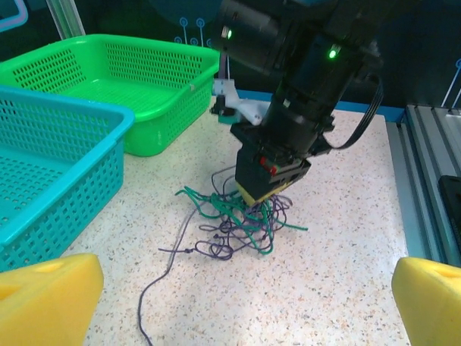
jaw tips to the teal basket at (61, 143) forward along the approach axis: 32.1 centimetres
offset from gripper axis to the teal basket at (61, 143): 27.1 centimetres to the left / 9.4 centimetres down
